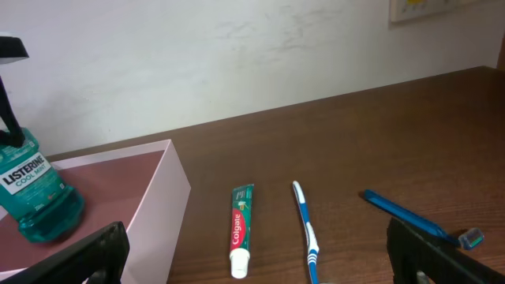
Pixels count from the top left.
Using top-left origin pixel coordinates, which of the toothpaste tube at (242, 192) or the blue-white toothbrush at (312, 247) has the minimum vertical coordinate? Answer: The toothpaste tube.
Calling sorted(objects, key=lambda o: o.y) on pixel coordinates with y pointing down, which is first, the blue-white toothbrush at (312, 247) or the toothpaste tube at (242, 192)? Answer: The toothpaste tube.
